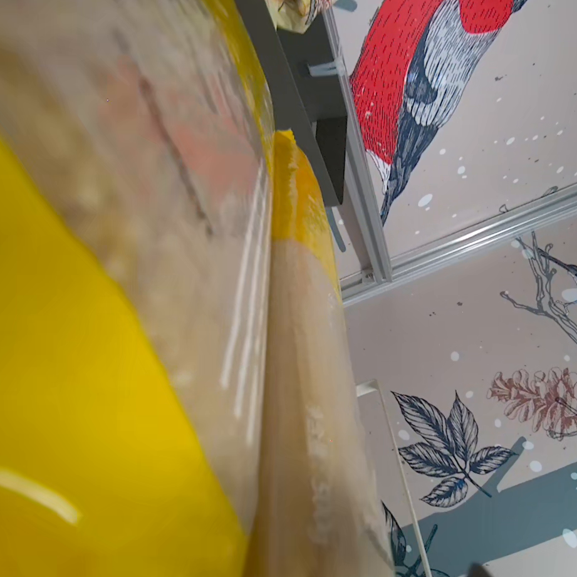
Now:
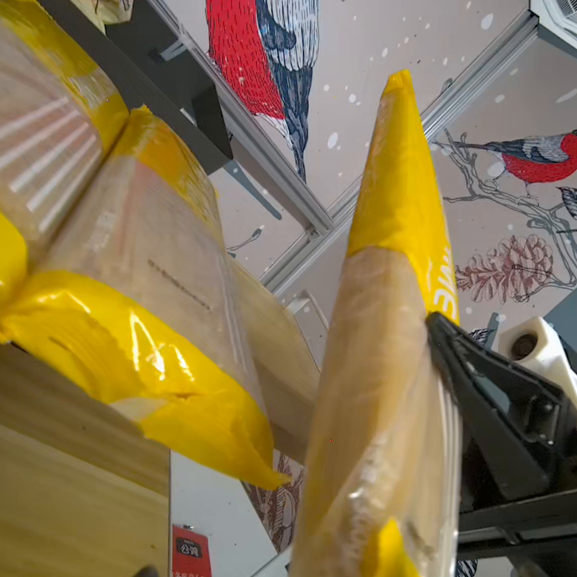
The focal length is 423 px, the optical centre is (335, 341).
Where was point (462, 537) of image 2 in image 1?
out of view
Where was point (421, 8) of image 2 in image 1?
[563, 115]
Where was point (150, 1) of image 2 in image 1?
[324, 16]
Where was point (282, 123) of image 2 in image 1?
[386, 168]
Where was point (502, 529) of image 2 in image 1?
out of view
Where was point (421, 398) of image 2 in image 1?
out of view
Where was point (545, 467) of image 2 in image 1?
moved
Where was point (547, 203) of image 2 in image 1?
out of view
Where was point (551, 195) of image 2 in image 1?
out of view
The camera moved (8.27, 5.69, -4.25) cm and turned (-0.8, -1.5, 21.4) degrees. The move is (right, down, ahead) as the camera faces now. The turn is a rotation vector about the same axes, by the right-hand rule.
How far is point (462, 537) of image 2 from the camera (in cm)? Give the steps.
Same point in image 1: out of view, so can't triangulate
Depth by eye: about 19.6 cm
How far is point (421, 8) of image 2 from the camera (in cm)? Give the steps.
Same point in image 1: (563, 115)
Lens distortion: small, but non-square pixels can throw off triangulation
Depth by eye: about 67.3 cm
